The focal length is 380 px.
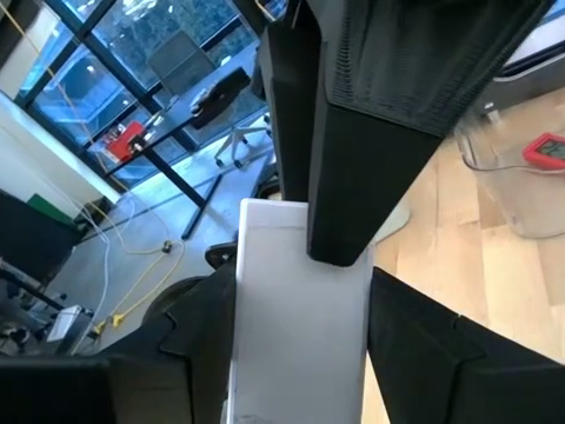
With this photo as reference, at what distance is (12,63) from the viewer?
13.519 feet

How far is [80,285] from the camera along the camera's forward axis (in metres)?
3.819

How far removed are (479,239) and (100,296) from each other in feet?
11.499

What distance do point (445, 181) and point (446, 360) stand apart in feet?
1.576

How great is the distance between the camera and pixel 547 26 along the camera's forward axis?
56.1 cm

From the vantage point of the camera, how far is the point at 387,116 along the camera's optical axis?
0.278 feet

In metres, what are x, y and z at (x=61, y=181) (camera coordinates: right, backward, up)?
(-2.884, -4.798, 0.392)

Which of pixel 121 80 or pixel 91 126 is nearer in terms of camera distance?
pixel 121 80

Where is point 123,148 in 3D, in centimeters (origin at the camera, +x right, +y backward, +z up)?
(-110.4, -257.2, 43.5)

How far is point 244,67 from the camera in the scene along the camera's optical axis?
1928 mm

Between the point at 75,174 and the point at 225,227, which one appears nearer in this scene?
the point at 225,227

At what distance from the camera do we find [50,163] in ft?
15.319

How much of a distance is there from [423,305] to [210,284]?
0.156 feet

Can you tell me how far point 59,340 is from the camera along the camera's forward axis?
2910 millimetres

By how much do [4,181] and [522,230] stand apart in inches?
213.93

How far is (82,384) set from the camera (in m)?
0.034

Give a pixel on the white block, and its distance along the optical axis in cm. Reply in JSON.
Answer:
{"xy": [292, 312], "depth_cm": 9.6}

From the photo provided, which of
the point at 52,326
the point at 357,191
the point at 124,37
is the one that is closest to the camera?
the point at 357,191
